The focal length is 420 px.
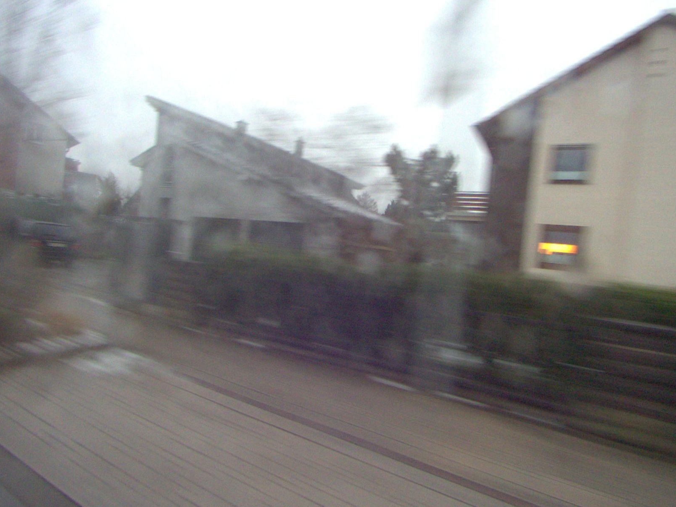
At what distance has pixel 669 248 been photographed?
13.5 meters

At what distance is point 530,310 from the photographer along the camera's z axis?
4810 mm

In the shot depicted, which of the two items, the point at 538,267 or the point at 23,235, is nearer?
the point at 23,235

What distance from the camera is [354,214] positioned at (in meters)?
9.60

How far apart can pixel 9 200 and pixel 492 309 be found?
5.97 metres

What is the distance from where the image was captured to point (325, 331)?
624 cm

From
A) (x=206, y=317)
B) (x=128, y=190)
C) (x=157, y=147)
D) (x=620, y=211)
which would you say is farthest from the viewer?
(x=128, y=190)

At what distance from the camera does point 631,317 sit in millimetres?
4431

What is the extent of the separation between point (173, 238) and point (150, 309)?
1.26 m

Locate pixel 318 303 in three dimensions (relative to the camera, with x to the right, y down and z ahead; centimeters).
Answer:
(-29, 71, 603)

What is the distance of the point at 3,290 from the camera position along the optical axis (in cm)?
517

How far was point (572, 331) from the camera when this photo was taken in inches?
178

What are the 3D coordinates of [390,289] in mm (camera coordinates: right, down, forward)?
(688, 452, 5520)

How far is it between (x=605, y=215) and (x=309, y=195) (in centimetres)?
1182

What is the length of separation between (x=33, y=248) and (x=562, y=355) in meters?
14.7

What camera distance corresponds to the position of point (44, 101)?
473cm

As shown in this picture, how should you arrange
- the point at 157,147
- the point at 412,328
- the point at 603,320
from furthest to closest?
1. the point at 157,147
2. the point at 412,328
3. the point at 603,320

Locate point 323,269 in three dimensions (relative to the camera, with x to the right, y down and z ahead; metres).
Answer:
(-0.22, 0.22, 6.05)

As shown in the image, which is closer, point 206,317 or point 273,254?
point 273,254

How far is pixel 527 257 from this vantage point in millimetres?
15447

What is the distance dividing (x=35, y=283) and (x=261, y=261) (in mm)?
3114

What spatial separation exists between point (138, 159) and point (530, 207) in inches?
967

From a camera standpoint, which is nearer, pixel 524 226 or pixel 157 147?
pixel 524 226
